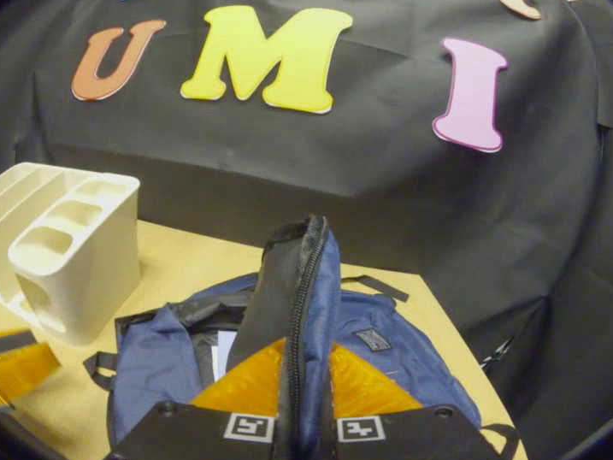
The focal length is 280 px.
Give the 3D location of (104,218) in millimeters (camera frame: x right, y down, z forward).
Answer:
(-245, -15, 263)

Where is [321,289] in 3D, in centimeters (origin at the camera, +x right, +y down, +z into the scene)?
(0.8, 3.6, 14.0)

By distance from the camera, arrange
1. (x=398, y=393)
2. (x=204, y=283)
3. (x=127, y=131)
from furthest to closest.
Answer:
(x=127, y=131), (x=204, y=283), (x=398, y=393)

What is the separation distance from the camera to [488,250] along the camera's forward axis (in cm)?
57.6

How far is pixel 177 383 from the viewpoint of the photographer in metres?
0.234

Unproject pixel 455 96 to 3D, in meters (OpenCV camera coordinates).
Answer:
(0.300, -0.306, 0.426)

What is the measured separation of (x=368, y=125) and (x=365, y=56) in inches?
7.01

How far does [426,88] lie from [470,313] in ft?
2.179

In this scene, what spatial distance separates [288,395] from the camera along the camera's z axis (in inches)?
3.27

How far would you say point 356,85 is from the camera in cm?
47.3

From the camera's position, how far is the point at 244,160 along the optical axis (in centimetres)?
54.8

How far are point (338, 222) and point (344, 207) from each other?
44 millimetres

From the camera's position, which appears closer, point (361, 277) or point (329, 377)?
point (329, 377)

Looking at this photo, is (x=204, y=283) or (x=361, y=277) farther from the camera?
(x=361, y=277)

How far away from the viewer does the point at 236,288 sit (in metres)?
0.446

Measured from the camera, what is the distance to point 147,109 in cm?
52.1

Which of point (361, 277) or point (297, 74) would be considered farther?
point (361, 277)

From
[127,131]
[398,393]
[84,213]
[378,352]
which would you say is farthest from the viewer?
[127,131]

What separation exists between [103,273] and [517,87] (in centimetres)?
84.9

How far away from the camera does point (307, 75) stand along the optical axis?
0.480 m

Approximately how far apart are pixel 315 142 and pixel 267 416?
0.533 metres

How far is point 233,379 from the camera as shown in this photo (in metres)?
0.092

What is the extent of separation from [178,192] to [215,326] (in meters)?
0.403
